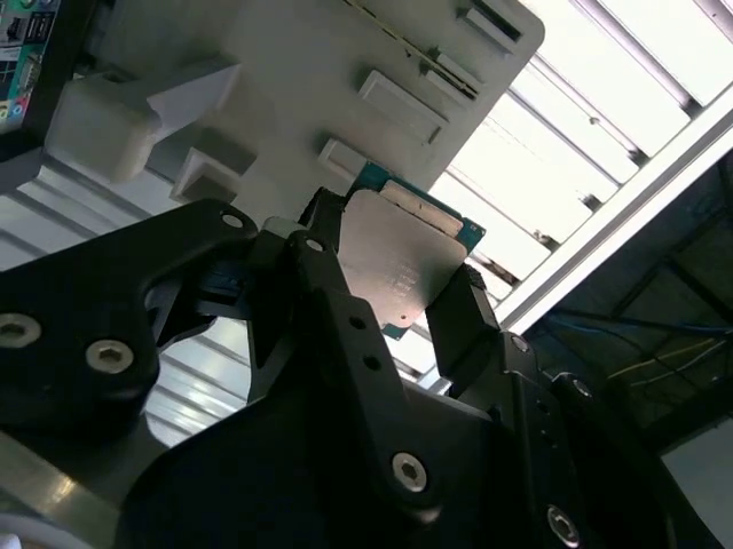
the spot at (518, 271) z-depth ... 34.4 centimetres
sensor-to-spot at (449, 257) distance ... 14.9 centimetres
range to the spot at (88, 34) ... 26.4 centimetres
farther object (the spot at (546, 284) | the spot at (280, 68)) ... the spot at (546, 284)
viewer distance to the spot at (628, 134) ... 29.2 centimetres
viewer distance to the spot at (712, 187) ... 112.1 centimetres
